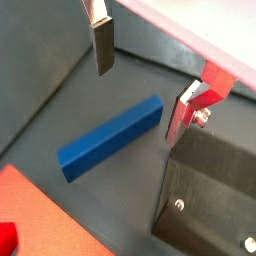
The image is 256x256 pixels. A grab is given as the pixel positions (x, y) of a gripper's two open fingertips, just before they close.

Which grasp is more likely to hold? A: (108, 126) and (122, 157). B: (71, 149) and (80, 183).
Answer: A

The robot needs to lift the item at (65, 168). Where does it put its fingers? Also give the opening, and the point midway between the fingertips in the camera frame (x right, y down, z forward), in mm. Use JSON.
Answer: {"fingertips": [[102, 122], [132, 160]], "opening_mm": 66, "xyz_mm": [-13, 12, 223]}

